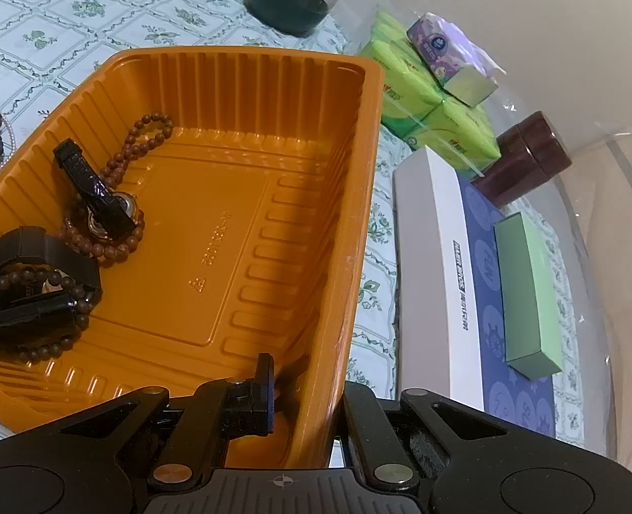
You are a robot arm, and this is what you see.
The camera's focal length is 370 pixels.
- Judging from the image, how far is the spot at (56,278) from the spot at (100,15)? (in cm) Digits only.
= 32.1
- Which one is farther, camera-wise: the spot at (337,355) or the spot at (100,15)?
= spot at (100,15)
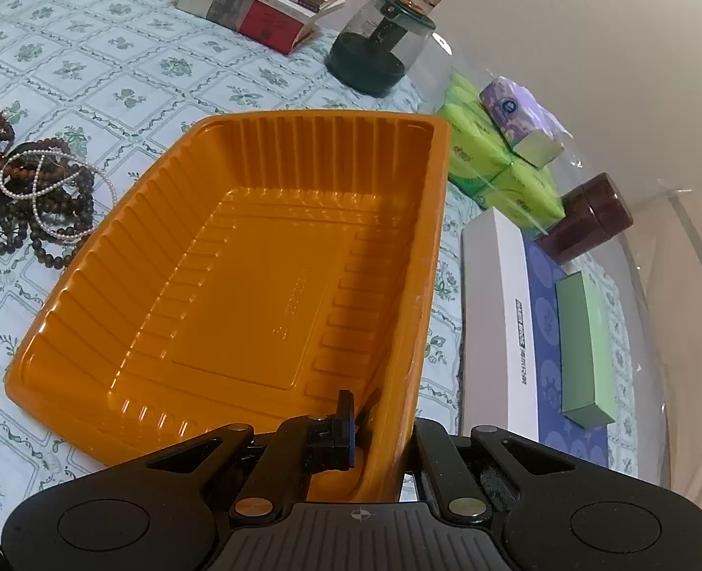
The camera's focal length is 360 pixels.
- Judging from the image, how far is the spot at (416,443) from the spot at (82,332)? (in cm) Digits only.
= 17.4
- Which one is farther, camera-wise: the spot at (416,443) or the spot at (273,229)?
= spot at (273,229)
